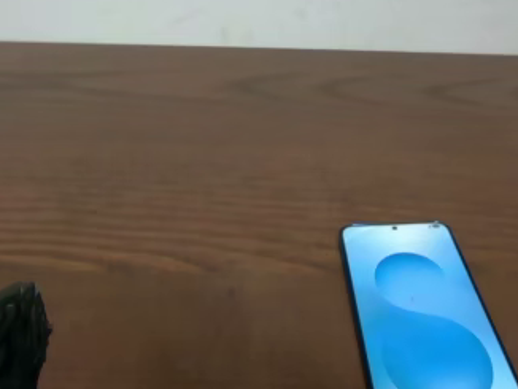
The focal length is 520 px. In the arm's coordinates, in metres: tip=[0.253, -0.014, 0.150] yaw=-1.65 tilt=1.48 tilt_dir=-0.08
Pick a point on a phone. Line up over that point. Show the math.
Phone: pixel (439, 375)
Spot straight below the gripper: below the image
Offset right in the image ≈ 0.073 m
Offset up in the image ≈ 0.092 m
Image right, in the arm's axes = (cos(yaw), sin(yaw)) = (cos(-1.65), sin(-1.65)) = (-0.079, -0.997)
Image up, in the arm's axes = (-sin(yaw), cos(yaw)) = (0.997, -0.079)
Move = offset right × image right + offset up × image up = 0.073 × (-0.079, -0.997) + 0.092 × (0.997, -0.079) = (0.086, -0.080) m
New position = tip + move = (0.253, -0.014) + (0.086, -0.080) = (0.339, -0.094) m
Distance to move = √(0.086² + (-0.080)²) = 0.117 m
Lined up before moving (within 0.02 m)? 0.117 ≥ 0.02, so no
